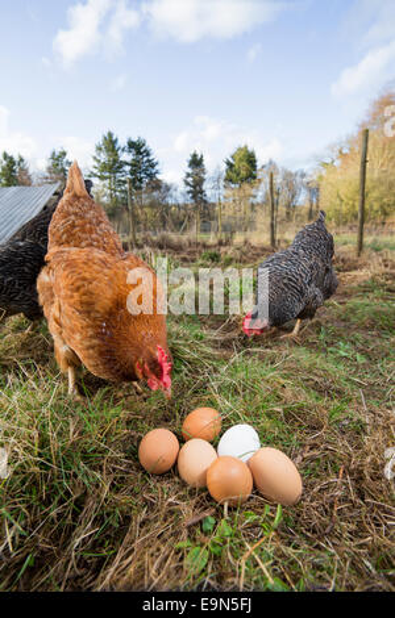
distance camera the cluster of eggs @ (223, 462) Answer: roughly 32.1 cm
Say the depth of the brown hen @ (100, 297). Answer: roughly 41.1 cm
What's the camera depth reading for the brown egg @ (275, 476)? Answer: roughly 31.8 cm
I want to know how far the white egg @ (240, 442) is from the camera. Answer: roughly 36.1 cm
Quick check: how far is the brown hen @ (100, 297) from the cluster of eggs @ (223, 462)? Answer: roughly 24.0 cm
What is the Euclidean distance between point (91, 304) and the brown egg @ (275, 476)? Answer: roughly 28.7 cm
